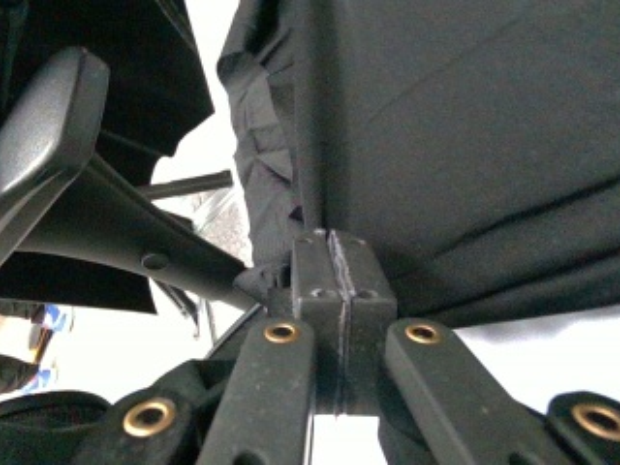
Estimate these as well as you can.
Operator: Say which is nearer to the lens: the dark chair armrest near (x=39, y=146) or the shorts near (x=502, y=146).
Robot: the shorts
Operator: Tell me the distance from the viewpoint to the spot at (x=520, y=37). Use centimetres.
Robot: about 11.5 cm
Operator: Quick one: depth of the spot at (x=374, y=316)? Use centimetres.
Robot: about 7.7 cm
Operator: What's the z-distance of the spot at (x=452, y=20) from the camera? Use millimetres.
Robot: about 129 mm
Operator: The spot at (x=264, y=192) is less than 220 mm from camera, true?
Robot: yes
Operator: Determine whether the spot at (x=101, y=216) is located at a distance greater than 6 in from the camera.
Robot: yes
